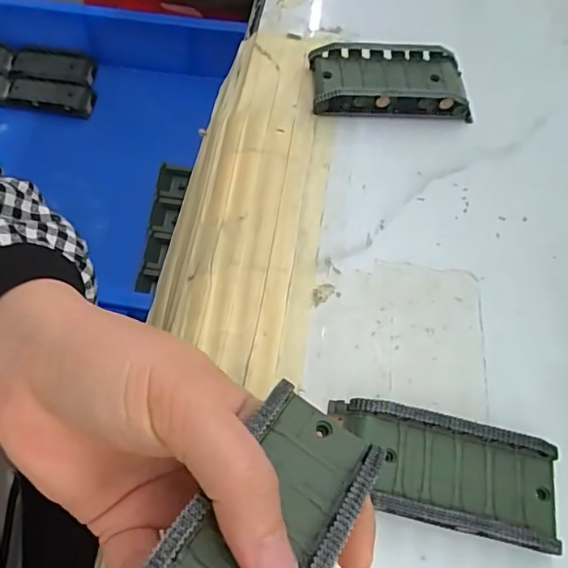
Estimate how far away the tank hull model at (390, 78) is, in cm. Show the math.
Opposite edges: (312, 76), (464, 85)
Actual span: about 9.2 cm
Apparent span = sqrt((464 - 312)^2 + (85 - 76)^2) = 152 px
Focal length: about 530 px
Depth = focal length * actual span / apparent span = 530 * 9.2 / 152 = 32.1 cm
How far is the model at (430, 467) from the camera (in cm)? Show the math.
Opposite edges: (327, 413), (554, 469)
Actual span: about 9.9 cm
Apparent span = sqrt((554 - 327)^2 + (469 - 413)^2) = 234 px
Depth = focal length * actual span / apparent span = 530 * 9.9 / 234 = 22.4 cm
